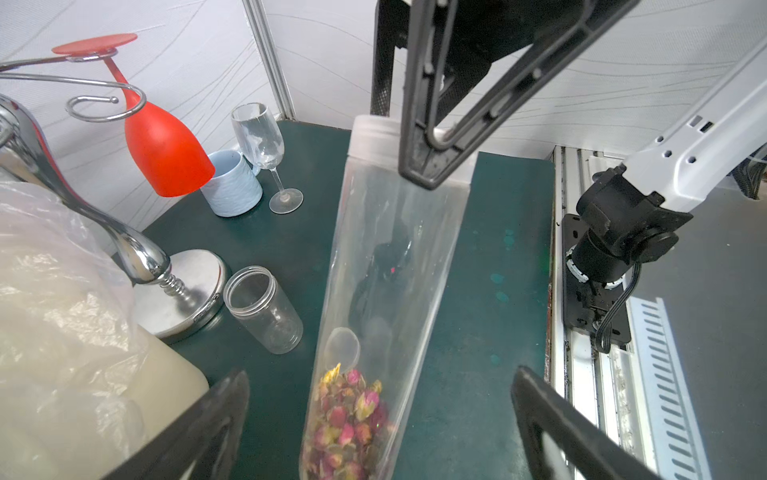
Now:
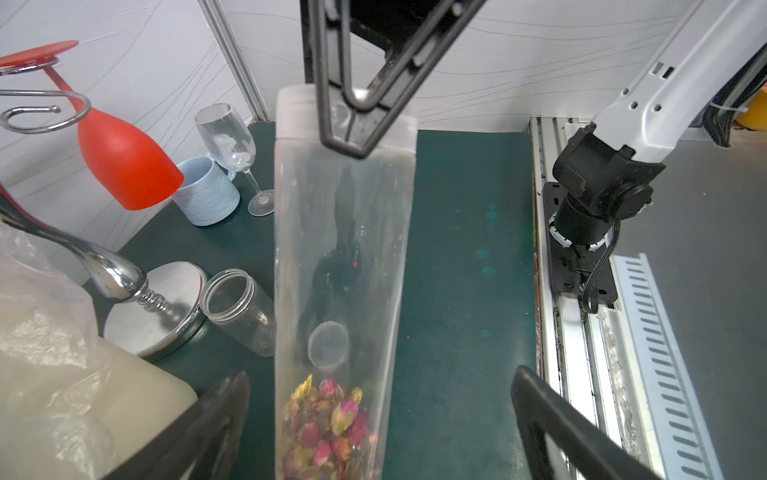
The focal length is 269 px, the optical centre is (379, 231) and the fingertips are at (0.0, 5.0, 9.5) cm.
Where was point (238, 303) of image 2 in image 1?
[260, 300]
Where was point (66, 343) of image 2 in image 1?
[112, 326]
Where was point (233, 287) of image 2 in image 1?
[254, 284]
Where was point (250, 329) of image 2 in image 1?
[263, 324]
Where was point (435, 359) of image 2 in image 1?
[442, 377]
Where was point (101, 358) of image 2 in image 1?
[140, 343]
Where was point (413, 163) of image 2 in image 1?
[467, 193]
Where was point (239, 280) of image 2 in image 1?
[260, 277]
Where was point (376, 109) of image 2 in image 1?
[450, 149]
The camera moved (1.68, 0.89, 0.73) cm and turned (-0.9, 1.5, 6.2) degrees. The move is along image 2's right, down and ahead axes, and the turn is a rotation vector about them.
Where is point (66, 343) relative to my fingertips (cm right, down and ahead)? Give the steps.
Match in image 1: (112, 326)
Lens distortion: small
Corrected for the turn = (112, 326) rotated by (0.9, -1.5, -6.2) degrees = (111, 353)
Disparity in x = 111 - 66 = 45 px
Pixels from centre = 111 - 379 = -268 px
Depth = (focal length * move right - pixels from centre * move ahead) / disparity = (269 * 1.68 - (-268) * 0.73) / 45 = (451.92 - (-195.64)) / 45 = 647.56 / 45 = 14.4 cm
Right of the camera ≈ -16.8 cm
Down from the camera ≈ 5.6 cm
From the fingertips = (right, down, depth) - fingertips = (-16.8, 5.6, 14.4) - (0.0, 5.0, 9.5) = (-16.8, 0.6, 4.9) cm
If I closed now, would that point be between the fingertips? no
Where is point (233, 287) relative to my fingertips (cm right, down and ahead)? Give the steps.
Match in image 1: (254, 284)
Lens distortion: small
Corrected for the turn = (254, 284) rotated by (0.9, -1.5, -6.2) degrees = (252, 294)
Disparity in x = 252 - 233 = 19 px
Pixels from centre = 252 - 379 = -127 px
Depth = (focal length * move right - pixels from centre * move ahead) / disparity = (269 * 1.68 - (-127) * 0.73) / 19 = (451.92 - (-92.71)) / 19 = 544.63 / 19 = 28.7 cm
Right of the camera ≈ -15.6 cm
Down from the camera ≈ 5.6 cm
From the fingertips = (right, down, depth) - fingertips = (-15.6, 5.6, 28.7) - (0.0, 5.0, 9.5) = (-15.6, 0.6, 19.2) cm
If I closed now, would that point be between the fingertips? no
